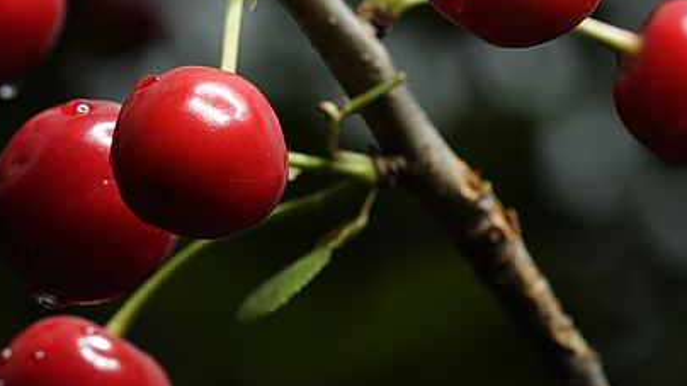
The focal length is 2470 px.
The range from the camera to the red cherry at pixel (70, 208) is 262 millimetres.
